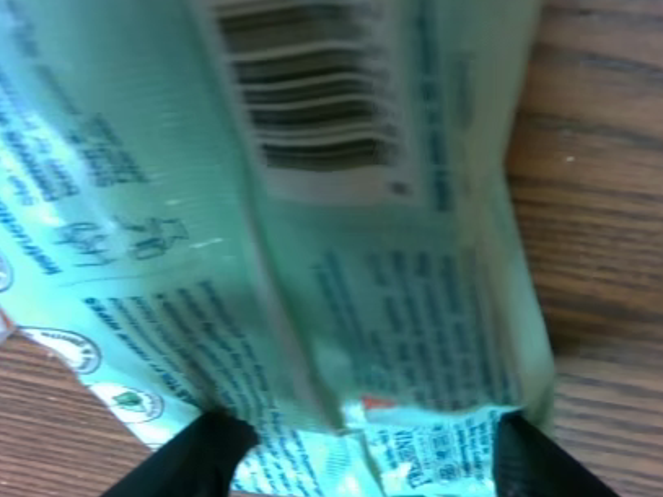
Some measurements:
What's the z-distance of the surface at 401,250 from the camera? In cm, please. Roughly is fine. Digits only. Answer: 8
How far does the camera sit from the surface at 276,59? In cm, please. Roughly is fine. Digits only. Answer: 7
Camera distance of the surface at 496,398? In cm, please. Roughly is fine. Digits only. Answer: 9
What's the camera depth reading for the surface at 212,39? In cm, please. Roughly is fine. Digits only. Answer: 7
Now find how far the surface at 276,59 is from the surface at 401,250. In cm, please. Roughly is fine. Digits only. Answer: 3
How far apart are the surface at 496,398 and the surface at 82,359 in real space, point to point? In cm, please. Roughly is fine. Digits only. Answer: 7
